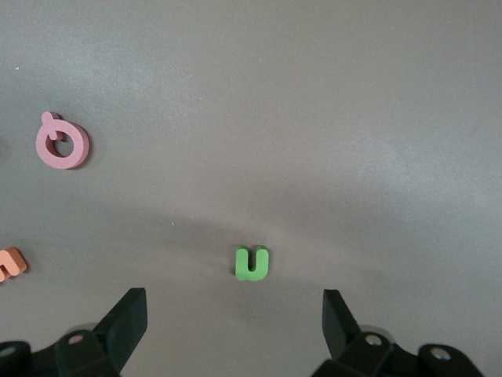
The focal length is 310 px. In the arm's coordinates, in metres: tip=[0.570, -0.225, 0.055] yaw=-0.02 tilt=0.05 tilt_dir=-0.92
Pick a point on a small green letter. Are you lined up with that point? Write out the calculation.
Small green letter: pixel (255, 272)
Where the gripper would land: (236, 269)
Error right in the picture ≈ 0.013 m
Error up in the picture ≈ -0.003 m
Picture right, in the arm's axes = (cos(yaw), sin(yaw)) = (cos(-0.02), sin(-0.02)) = (1.000, -0.020)
Picture up, in the arm's axes = (-sin(yaw), cos(yaw)) = (0.020, 1.000)
Move = error right × picture right + error up × picture up = 0.013 × (1.000, -0.020) + (-0.003) × (0.020, 1.000) = (0.013, -0.003) m
Target = tip + move = (0.570, -0.225) + (0.013, -0.003) = (0.583, -0.228) m
Length of the move = √(0.013² + (-0.003)²) = 0.013 m
Lined up (within 0.02 m)? 0.013 < 0.02, so yes
